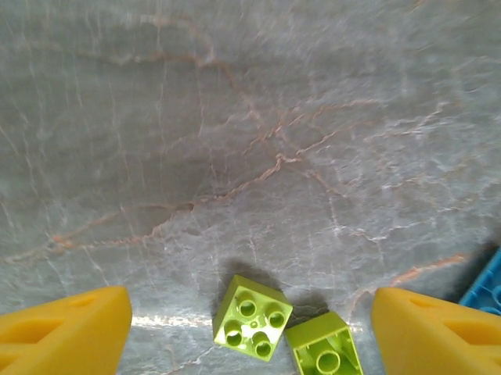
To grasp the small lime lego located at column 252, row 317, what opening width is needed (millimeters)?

Approx. 35 millimeters

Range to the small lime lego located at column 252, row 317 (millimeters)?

Approx. 155 millimeters

